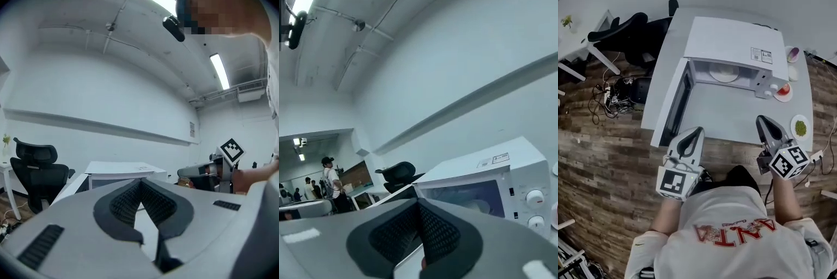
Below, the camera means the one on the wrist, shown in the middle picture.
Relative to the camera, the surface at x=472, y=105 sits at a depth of 122 cm.
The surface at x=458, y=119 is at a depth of 134 cm.
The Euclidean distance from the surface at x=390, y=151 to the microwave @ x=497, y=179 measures 210 cm.
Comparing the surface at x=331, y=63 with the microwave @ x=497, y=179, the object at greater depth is the surface at x=331, y=63.
